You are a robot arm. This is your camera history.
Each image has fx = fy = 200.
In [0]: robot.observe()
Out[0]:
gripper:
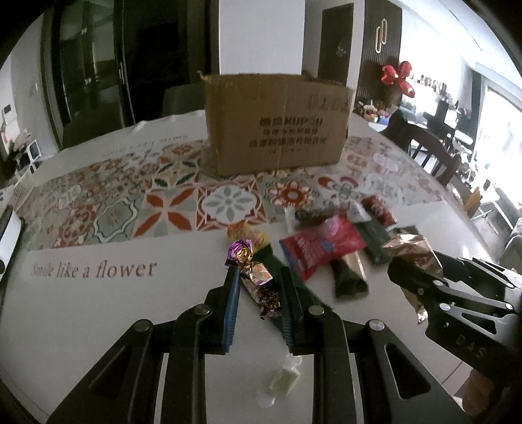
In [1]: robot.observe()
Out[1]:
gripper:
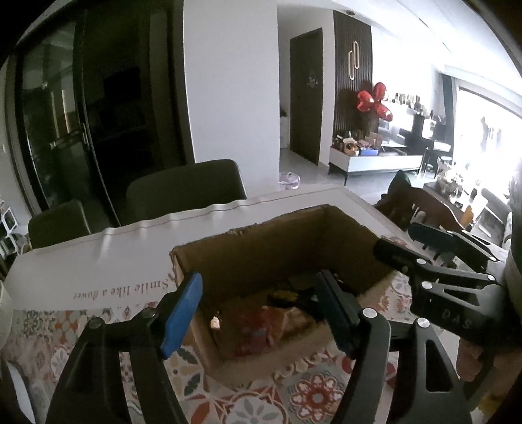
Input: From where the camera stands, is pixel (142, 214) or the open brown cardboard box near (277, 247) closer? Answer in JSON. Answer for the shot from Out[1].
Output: {"result": "open brown cardboard box near (277, 247)"}
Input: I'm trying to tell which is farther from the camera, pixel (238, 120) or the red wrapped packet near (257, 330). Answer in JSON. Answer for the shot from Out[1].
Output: {"result": "pixel (238, 120)"}
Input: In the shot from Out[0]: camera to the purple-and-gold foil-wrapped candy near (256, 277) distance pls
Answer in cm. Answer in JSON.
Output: {"result_cm": 11.7}
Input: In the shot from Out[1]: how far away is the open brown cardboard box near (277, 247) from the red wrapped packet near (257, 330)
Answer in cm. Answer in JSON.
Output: {"result_cm": 12.6}
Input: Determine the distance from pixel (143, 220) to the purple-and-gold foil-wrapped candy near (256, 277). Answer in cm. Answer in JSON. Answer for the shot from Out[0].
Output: {"result_cm": 20.8}
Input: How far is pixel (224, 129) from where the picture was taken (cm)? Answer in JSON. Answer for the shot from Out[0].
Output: {"result_cm": 25.0}
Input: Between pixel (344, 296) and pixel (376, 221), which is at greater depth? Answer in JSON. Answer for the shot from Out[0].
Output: {"result": "pixel (376, 221)"}
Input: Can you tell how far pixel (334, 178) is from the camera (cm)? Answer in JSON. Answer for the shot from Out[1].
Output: {"result_cm": 243.3}
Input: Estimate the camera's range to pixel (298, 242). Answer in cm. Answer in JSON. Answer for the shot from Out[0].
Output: {"result_cm": 21.1}
